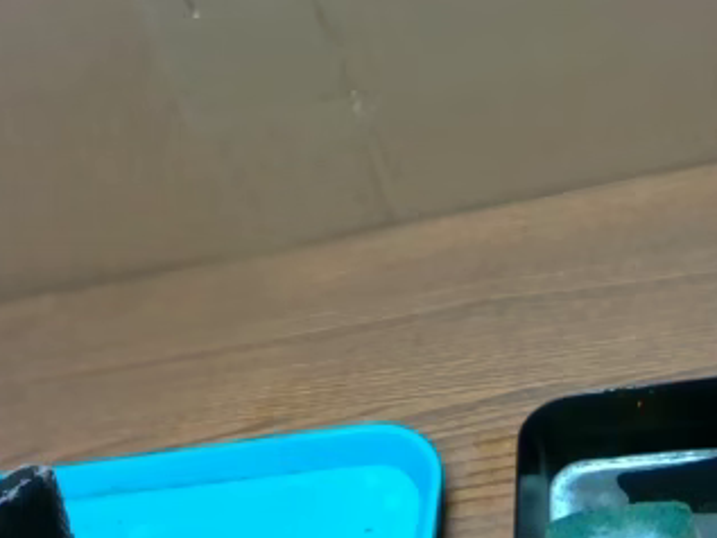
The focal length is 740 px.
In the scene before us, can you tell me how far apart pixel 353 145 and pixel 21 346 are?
0.36m

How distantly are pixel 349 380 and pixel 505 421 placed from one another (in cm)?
11.6

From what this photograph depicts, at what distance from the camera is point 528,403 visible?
1.288ft

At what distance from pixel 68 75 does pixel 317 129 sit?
22.6cm

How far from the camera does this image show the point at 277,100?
2.036ft

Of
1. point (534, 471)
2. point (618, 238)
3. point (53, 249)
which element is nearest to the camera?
point (534, 471)

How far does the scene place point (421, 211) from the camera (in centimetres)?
64.5

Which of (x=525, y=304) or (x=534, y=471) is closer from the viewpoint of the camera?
(x=534, y=471)

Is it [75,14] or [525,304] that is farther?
[75,14]

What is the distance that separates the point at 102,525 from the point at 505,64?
41.9 centimetres

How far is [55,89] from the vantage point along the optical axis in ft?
2.17

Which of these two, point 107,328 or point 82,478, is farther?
point 107,328

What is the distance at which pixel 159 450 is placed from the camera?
47.0cm

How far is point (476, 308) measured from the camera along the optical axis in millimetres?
495

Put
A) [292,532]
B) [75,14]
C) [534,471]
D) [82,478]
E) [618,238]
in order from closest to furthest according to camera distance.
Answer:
[534,471], [292,532], [82,478], [618,238], [75,14]

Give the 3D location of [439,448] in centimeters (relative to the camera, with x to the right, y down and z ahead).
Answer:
(4.3, 9.3, 38.4)

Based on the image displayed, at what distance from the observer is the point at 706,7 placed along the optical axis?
0.51 m

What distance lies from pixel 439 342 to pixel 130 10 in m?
0.38

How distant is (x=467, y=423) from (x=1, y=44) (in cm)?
52.9

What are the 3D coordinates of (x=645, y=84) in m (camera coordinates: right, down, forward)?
(0.222, -0.142, 0.545)

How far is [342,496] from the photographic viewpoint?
37.3 centimetres

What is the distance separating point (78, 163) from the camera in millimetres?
700

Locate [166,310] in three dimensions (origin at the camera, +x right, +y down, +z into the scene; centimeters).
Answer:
(-16.7, 3.6, 66.0)
